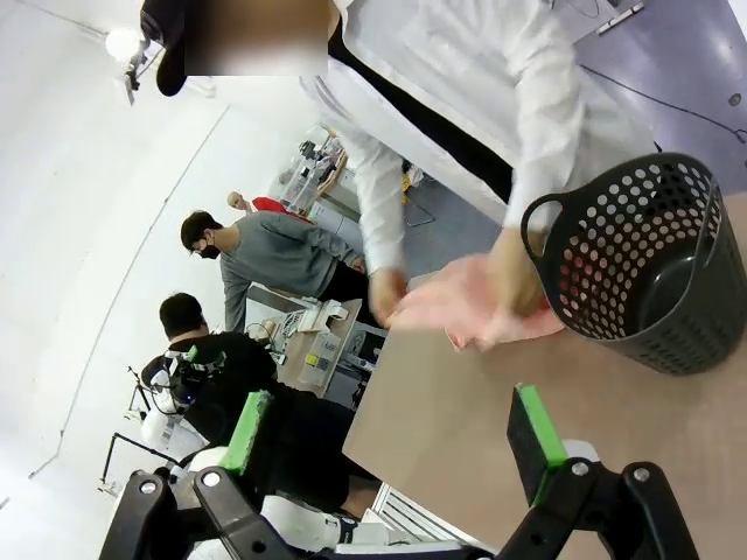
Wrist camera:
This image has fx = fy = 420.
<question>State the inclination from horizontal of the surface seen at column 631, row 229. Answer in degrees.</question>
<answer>82</answer>
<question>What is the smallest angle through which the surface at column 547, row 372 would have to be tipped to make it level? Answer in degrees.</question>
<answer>0</answer>
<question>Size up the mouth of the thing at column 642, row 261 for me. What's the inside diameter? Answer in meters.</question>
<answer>0.23</answer>
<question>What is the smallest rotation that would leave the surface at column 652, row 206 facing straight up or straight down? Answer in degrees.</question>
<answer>82</answer>
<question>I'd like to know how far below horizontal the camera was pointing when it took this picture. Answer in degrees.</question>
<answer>19</answer>
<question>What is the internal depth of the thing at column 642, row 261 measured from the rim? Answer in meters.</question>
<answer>0.22</answer>
